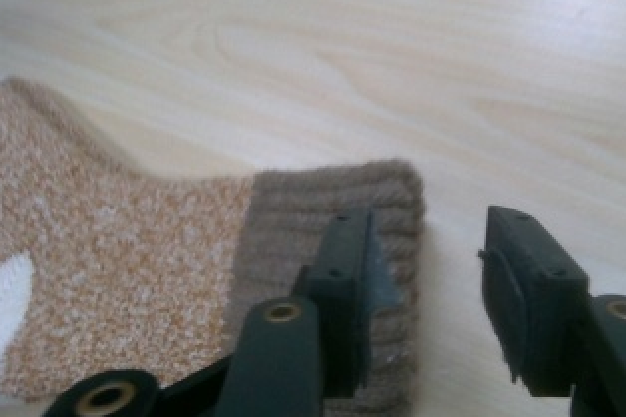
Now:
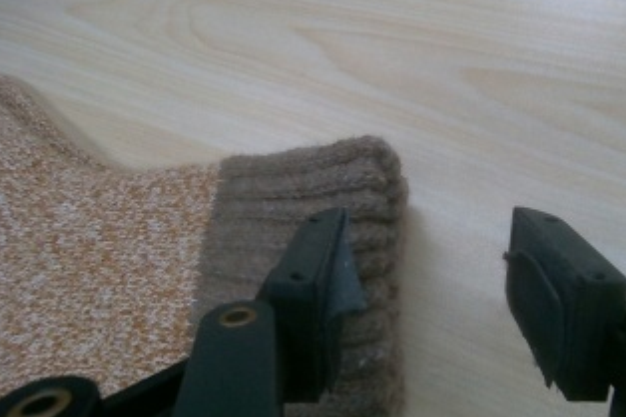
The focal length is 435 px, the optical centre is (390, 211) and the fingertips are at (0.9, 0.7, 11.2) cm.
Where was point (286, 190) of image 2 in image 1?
[319, 204]
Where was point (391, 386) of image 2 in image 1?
[413, 380]
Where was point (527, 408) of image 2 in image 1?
[526, 406]
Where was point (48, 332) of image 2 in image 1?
[88, 326]
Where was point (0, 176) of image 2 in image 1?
[41, 180]
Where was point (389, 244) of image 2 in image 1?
[412, 255]
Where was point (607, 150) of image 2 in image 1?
[602, 178]
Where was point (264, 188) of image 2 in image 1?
[297, 201]
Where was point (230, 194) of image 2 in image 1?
[264, 205]
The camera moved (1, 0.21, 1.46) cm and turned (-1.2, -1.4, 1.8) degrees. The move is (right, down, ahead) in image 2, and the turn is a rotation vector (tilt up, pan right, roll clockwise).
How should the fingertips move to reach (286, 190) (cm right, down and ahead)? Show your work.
In image 1: (319, 204)
Lens distortion: small
With the camera's turn undone = (319, 204) rotated by (1.2, 1.4, -1.8) degrees = (330, 197)
Disparity in x = 330 − 286 = 44 px
Pixels from centre = 330 − 390 = -60 px
Depth = (focal length × move right − pixels from centre × move ahead) ÷ disparity = (435 × 1 − (-60) × 1.46) ÷ 44 = (435 − (-87.6)) ÷ 44 = 522.6 ÷ 44 = 11.9 cm
Right of the camera = (x − centre x) × depth ÷ focal length = (286 − 390) × 11.9 ÷ 435 = -2.8 cm
Down from the camera = (y − centre y) × depth ÷ focal length = (190 − 211) × 11.9 ÷ 435 = -0.6 cm
From the fingertips = (right, down, depth) − fingertips = (-2.8, -0.6, 11.9) − (0.9, 0.7, 11.2) = (-3.7, -1.3, 0.7) cm
Between the fingers? maybe
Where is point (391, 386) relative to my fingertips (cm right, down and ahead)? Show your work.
In image 1: (413, 380)
Lens distortion: small
With the camera's turn undone = (413, 380) rotated by (1.2, 1.4, -1.8) degrees = (429, 369)
Disparity in x = 429 − 391 = 38 px
Pixels from centre = 429 − 390 = 39 px
Depth = (focal length × move right − pixels from centre × move ahead) ÷ disparity = (435 × 1 − 39 × 1.46) ÷ 38 = (435 − 56.94) ÷ 38 = 378.06 ÷ 38 = 9.9 cm
Right of the camera = (x − centre x) × depth ÷ focal length = (391 − 390) × 9.9 ÷ 435 = 0.0 cm
Down from the camera = (y − centre y) × depth ÷ focal length = (386 − 211) × 9.9 ÷ 435 = 4.0 cm
From the fingertips = (right, down, depth) − fingertips = (0.0, 4.0, 9.9) − (0.9, 0.7, 11.2) = (-0.9, 3.3, -1.3) cm
Between the fingers? no
